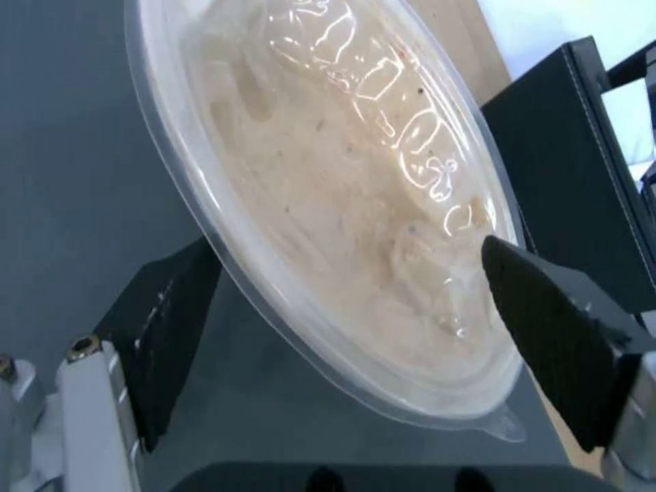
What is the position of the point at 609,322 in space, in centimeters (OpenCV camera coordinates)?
(6.8, 1.4, 8.0)

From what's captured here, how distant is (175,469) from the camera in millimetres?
134

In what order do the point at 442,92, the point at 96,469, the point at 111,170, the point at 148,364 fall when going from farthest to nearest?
1. the point at 442,92
2. the point at 111,170
3. the point at 148,364
4. the point at 96,469

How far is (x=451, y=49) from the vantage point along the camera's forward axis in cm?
36.9

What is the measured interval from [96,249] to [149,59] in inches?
2.91

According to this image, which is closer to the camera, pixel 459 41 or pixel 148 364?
pixel 148 364

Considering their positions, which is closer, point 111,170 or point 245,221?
point 245,221

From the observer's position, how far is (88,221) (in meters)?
0.14

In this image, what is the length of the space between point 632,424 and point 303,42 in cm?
15.8

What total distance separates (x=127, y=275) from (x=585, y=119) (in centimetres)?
36.0

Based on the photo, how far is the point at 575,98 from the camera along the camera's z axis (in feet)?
0.96

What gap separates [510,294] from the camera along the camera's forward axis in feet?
0.35

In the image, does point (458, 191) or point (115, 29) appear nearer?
point (115, 29)

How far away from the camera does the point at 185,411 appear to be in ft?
0.46

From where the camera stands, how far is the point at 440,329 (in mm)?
166

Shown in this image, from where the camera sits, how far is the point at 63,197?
0.441ft

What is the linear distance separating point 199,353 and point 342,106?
4.58 inches

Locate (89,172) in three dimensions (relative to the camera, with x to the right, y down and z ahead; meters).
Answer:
(-0.101, -0.023, 0.141)

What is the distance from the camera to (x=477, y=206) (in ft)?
0.63

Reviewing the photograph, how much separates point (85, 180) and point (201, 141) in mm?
80

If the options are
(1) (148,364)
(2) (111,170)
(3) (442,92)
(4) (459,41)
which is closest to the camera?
(1) (148,364)

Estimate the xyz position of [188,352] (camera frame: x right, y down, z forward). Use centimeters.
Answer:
(-4.2, 2.4, 10.0)

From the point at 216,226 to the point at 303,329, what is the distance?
0.03 m
